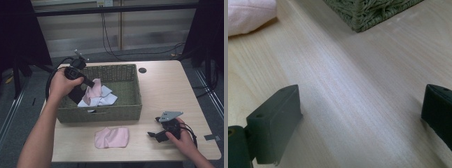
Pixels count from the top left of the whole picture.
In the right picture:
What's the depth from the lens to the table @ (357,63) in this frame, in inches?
4.7 inches
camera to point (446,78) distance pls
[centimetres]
10.8 centimetres
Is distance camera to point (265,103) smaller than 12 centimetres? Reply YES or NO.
YES
